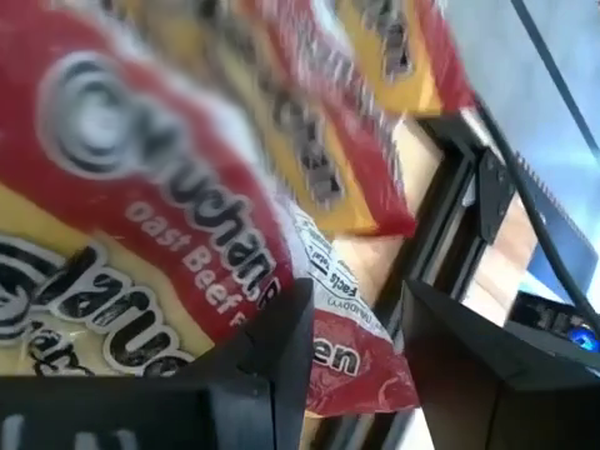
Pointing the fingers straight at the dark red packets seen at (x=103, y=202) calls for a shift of 5.8 cm to the left and 3.0 cm up.
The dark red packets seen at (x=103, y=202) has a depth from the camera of 8.7 cm.
